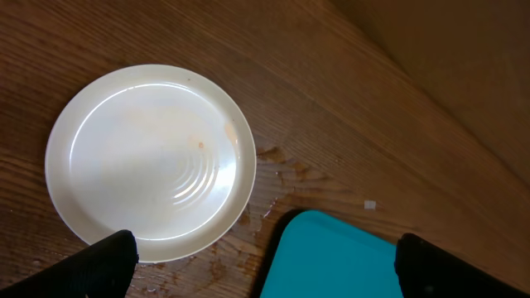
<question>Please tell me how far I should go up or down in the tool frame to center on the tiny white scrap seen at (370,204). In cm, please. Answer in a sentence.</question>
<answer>The up/down move of the end effector in its own frame that lines it up with the tiny white scrap seen at (370,204) is 19.2 centimetres down.</answer>
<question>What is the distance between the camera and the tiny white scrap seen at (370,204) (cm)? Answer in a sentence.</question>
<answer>The camera is 42.6 centimetres from the tiny white scrap seen at (370,204).</answer>
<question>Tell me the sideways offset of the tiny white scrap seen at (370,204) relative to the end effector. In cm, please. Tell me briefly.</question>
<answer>Estimate: 16.5 centimetres right.</answer>
